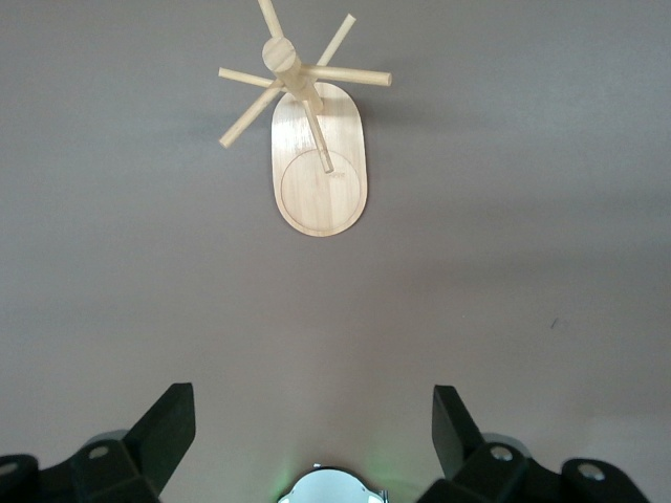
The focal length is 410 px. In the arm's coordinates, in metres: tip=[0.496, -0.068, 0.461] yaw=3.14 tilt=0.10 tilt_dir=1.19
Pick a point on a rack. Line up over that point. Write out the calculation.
Rack: at (316, 137)
Going straight down, the gripper lands at: (343, 240)
Offset right in the image ≈ -0.021 m
Offset up in the image ≈ 0.136 m
Image right, in the arm's axes = (cos(yaw), sin(yaw)) = (cos(3.14), sin(3.14)) = (-1.000, 0.002)
Image up, in the arm's axes = (-sin(yaw), cos(yaw)) = (-0.002, -1.000)
Move = offset right * image right + offset up * image up = -0.021 * (-1.000, 0.002) + 0.136 * (-0.002, -1.000) = (0.021, -0.136) m
Target = tip + move = (0.496, -0.068) + (0.021, -0.136) = (0.517, -0.204) m
Distance to move = sqrt(0.021^2 + (-0.136)^2) = 0.138 m
Lined up already (within 0.02 m)? 0.138 >= 0.02, so no
